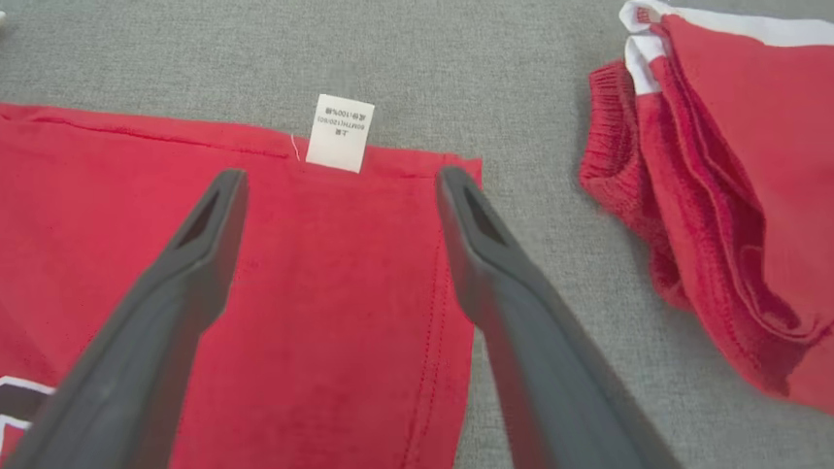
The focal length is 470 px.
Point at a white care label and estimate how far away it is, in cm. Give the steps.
Position in the image: (342, 115)
Opposite edges: (332, 166), (346, 99)
Span in pixels = √((346 − 332)² + (166 − 99)²) = 68 px
Physical span ≈ 3.1 cm
Distance = focal length × physical span / span in pixels = 470 × 3.1 / 68 = 21.4 cm
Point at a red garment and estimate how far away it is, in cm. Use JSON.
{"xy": [820, 286], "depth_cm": 16.2}
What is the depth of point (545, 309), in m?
0.072
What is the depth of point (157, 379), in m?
0.063
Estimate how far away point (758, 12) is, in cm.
29.7
